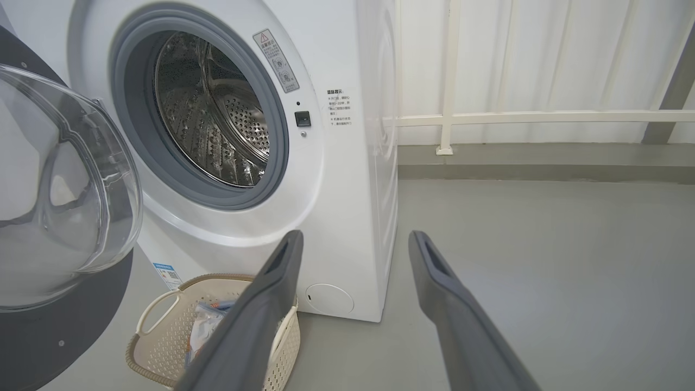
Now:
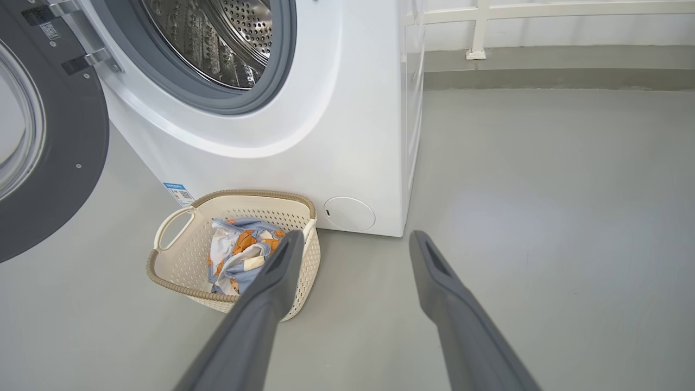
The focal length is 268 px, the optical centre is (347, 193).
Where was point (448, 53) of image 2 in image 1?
[421, 148]
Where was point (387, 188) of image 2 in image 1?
[364, 277]
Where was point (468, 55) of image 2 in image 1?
[437, 151]
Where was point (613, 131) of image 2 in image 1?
[566, 219]
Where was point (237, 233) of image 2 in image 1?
[219, 317]
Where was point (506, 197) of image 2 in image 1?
[476, 283]
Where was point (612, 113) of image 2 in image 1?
[564, 203]
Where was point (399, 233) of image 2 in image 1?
[378, 318]
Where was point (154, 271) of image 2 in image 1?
[133, 357]
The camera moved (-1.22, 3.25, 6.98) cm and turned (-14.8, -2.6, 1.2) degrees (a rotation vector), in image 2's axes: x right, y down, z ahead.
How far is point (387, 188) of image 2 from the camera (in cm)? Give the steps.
In image 1: (364, 277)
Lens distortion: small
With the camera's turn undone = (364, 277) rotated by (14.8, 2.6, -1.2) degrees = (376, 205)
Shift in y = 205 - 188 = 17 px
Pixels from centre = 205 - 193 = 12 px
Depth = (focal length * move down - pixels from centre * move ahead) / shift = (268 * 3.25 - 12 * 6.98) / 17 = (871 - 83.76) / 17 = 787.24 / 17 = 46.3 cm
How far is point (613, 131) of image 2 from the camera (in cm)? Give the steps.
In image 1: (566, 219)
Lens distortion: too large to triangulate
Depth by eye ≈ 70.6 cm
